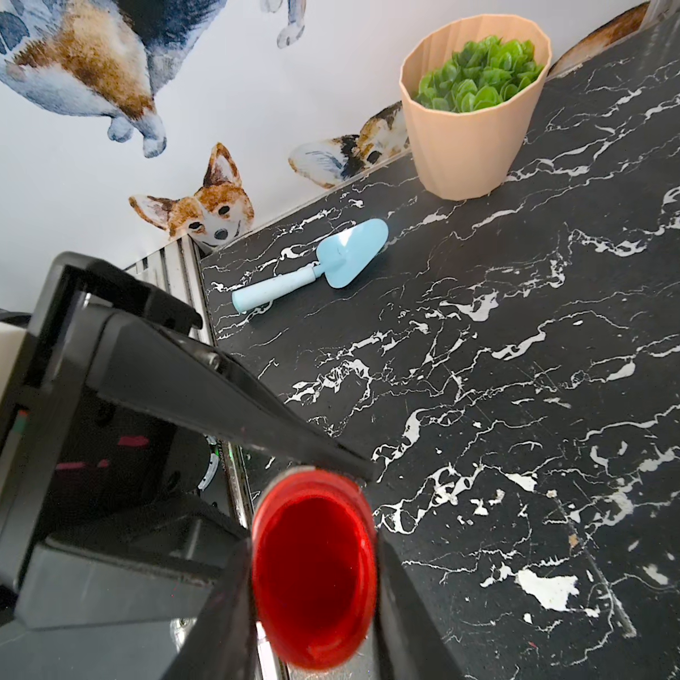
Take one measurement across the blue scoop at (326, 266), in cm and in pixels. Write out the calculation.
Physical span: about 16.7 cm
Opposite edges: (262, 304), (388, 231)
Span in the image = sqrt((388 - 262)^2 + (304 - 231)^2) = 146 px
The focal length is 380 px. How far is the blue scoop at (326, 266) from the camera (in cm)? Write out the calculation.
Distance from the camera = focal length * physical span / span in the image = 380 * 16.7 / 146 = 43.5 cm
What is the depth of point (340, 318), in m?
0.436
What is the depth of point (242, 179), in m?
0.519
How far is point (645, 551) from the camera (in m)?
0.283
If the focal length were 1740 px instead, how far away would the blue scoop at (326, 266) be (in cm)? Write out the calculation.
Distance from the camera = focal length * physical span / span in the image = 1740 * 16.7 / 146 = 199.0 cm
